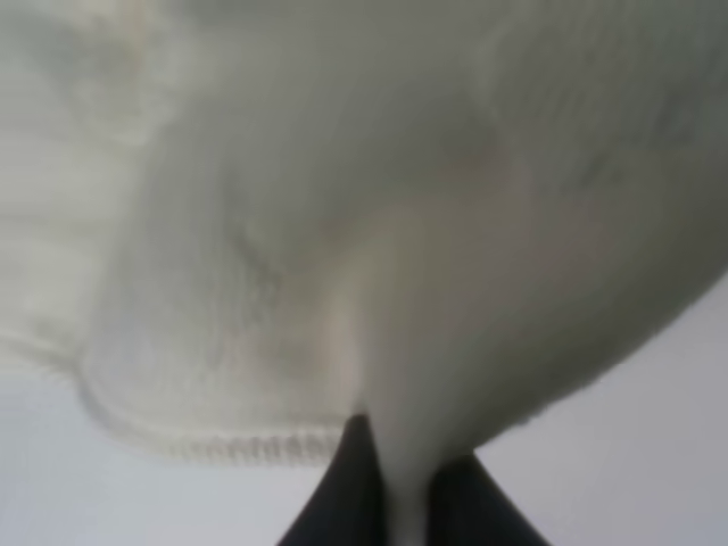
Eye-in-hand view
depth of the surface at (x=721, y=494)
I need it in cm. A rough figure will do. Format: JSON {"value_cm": 15}
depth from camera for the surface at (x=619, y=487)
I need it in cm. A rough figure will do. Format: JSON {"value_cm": 15}
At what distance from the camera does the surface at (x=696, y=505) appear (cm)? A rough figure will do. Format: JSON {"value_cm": 15}
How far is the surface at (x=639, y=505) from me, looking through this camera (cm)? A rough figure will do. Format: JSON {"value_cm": 15}
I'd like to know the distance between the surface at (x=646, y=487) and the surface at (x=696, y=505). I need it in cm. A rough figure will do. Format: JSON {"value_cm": 1}
